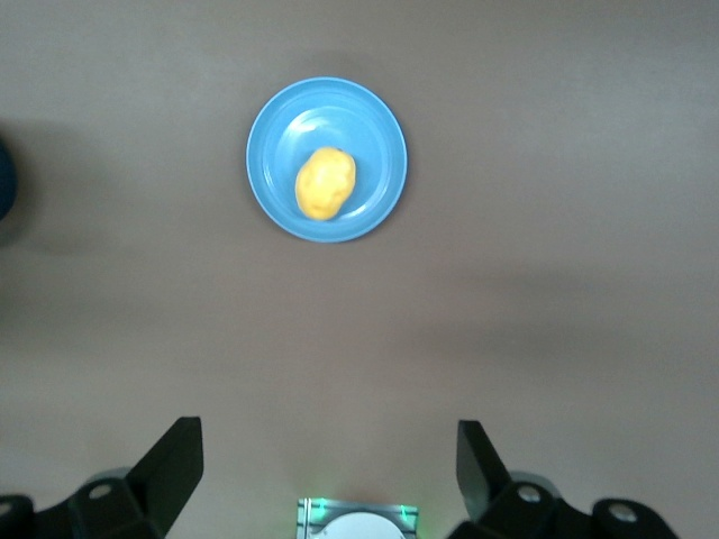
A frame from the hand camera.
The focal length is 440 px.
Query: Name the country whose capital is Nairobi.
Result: Kenya
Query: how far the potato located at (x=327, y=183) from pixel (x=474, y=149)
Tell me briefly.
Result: Somewhere around 197 millimetres.
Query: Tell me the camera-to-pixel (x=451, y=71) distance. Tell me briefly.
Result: Roughly 534 millimetres from the viewpoint.
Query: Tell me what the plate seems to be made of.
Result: Shiny plastic, by the look of it
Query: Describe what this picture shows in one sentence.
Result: A lumpy yellow object that looks like a potato sits on a round blue plate on a plain greyish surface, with black gripper fingers at the bottom corners and part of a white, rounded object with green-lit edges between them.
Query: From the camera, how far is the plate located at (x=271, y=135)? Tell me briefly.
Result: 545 millimetres or so.
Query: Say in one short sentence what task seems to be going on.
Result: A robot gripper seems to be picking up or placing a yellow food-like item on a plate.
